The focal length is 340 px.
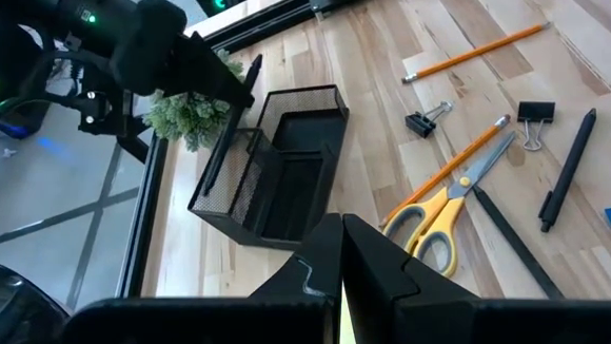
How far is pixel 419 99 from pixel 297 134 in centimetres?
16.9

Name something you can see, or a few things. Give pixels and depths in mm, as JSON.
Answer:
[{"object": "scissors", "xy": [446, 205], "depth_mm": 338}]

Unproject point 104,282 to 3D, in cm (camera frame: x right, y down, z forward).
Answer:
(-101.1, 55.5, 173.7)

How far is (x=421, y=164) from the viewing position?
0.378 meters

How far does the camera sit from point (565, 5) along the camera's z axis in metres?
0.415

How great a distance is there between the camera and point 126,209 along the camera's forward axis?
198.2 cm

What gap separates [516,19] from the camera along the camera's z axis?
17.10 inches

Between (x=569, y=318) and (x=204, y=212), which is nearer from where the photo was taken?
(x=569, y=318)

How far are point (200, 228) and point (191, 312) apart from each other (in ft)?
1.470

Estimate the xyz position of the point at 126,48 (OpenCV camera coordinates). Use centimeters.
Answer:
(-13.6, -9.4, 26.2)

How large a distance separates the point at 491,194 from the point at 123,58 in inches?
13.66

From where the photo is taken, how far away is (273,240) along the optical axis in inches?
14.69

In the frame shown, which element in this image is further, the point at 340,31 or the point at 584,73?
the point at 340,31

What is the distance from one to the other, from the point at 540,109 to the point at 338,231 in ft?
1.187

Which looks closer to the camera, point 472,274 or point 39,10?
point 39,10

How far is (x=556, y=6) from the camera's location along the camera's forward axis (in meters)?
0.420

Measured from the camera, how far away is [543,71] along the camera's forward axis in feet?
1.242

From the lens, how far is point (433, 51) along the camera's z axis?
464mm
